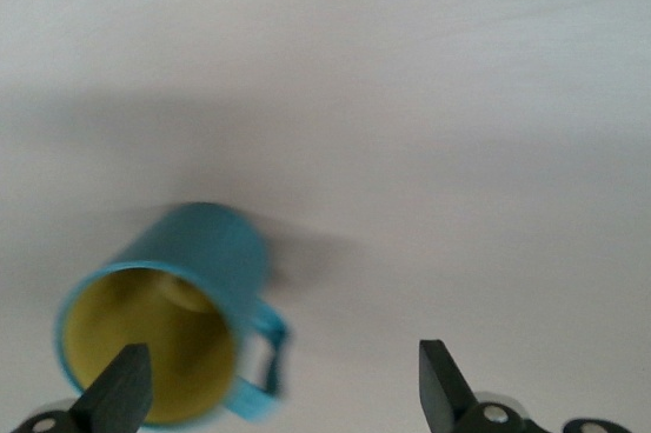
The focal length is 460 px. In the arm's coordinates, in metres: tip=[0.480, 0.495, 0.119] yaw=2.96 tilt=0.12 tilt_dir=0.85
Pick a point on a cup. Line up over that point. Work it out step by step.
Cup: at (178, 293)
Spot straight below the gripper: (309, 234)
Offset right in the picture ≈ -0.081 m
Offset up in the picture ≈ -0.034 m
Picture right, in the arm's axes = (cos(yaw), sin(yaw)) = (cos(2.96), sin(2.96)) = (-0.984, 0.181)
Picture up, in the arm's axes = (-sin(yaw), cos(yaw)) = (-0.181, -0.984)
Move = offset right × picture right + offset up × picture up = -0.081 × (-0.984, 0.181) + (-0.034) × (-0.181, -0.984) = (0.086, 0.019) m
Target = tip + move = (0.480, 0.495) + (0.086, 0.019) = (0.566, 0.514) m
Distance to move = √(0.086² + 0.019²) = 0.088 m
Lined up to begin with (within 0.02 m)? 0.088 ≥ 0.02, so no
